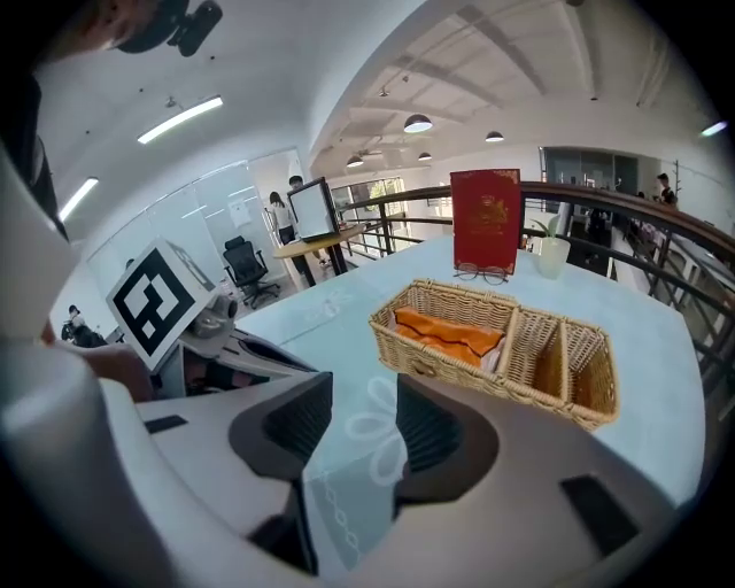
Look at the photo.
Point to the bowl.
I don't see the bowl anywhere in the frame.
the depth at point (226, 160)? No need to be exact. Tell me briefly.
The camera is 2.1 m from point (226, 160).
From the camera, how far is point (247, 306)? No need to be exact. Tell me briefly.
2.6 m or so.
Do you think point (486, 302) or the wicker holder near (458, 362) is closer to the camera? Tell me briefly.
The wicker holder near (458, 362) sits closer.
